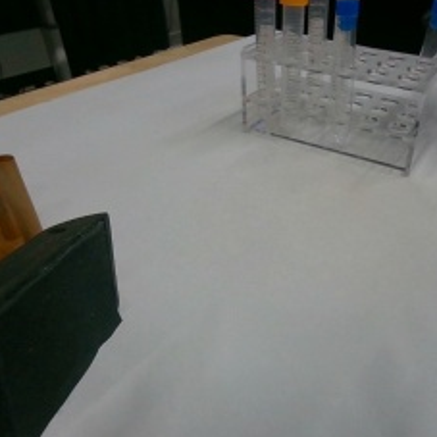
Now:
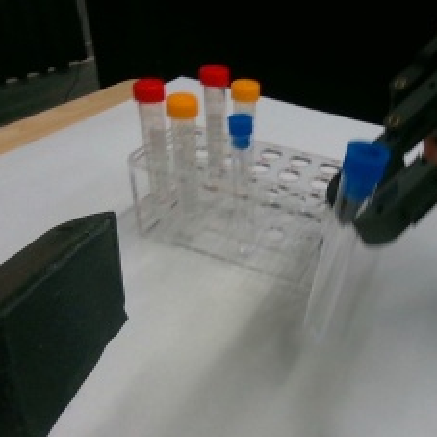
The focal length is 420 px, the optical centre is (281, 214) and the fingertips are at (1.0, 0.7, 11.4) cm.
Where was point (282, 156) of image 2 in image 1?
[378, 56]
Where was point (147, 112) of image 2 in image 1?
[261, 2]
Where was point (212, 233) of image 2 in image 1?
[312, 121]
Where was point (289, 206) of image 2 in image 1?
[388, 84]
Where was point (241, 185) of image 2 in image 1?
[343, 67]
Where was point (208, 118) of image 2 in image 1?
[314, 10]
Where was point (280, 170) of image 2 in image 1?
[378, 62]
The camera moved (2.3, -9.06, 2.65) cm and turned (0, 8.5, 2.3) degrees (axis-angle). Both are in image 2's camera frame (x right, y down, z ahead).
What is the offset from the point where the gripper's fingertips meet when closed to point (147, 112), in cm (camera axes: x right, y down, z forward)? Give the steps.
In image 1: (261, 2)
Lens distortion: small
Without the rotation = (261, 2) rotated by (0, -8.5, -2.3) degrees = (189, 0)
Parallax in y = 0 - 112 = -112 px
Pixels from centre = 0 - 214 = -214 px
Depth = (focal length * move down - pixels from centre * move ahead) / parallax = (420 * (-9.06) - (-214) * 2.65) / (-112) = (-3805.2 - (-567.1)) / (-112) = -3238.1 / (-112) = 28.9 cm
Right of the camera = (x - centre x) * depth / focal length = (147 - 281) * 28.9 / 420 = -9.2 cm
Down from the camera = (y - centre y) * depth / focal length = (112 - 214) * 28.9 / 420 = -7.0 cm
From the fingertips = (right, down, depth) - fingertips = (-9.2, -7.0, 28.9) - (1.0, 0.7, 11.4) = (-10.2, -7.7, 17.5) cm
If I closed now, would that point be between the fingertips? no
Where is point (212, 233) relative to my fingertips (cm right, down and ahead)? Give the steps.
In image 1: (312, 121)
Lens distortion: small
Without the rotation = (312, 121) rotated by (0, -8.5, -2.3) degrees = (246, 121)
Parallax in y = 121 - 233 = -112 px
Pixels from centre = 121 - 214 = -93 px
Depth = (focal length * move down - pixels from centre * move ahead) / parallax = (420 * (-9.06) - (-93) * 2.65) / (-112) = (-3805.2 - (-246.45)) / (-112) = -3558.75 / (-112) = 31.8 cm
Right of the camera = (x - centre x) * depth / focal length = (212 - 281) * 31.8 / 420 = -5.2 cm
Down from the camera = (y - centre y) * depth / focal length = (233 - 214) * 31.8 / 420 = 1.4 cm
From the fingertips = (right, down, depth) - fingertips = (-5.2, 1.4, 31.8) - (1.0, 0.7, 11.4) = (-6.2, 0.7, 20.4) cm
If I closed now, would that point be between the fingertips? no
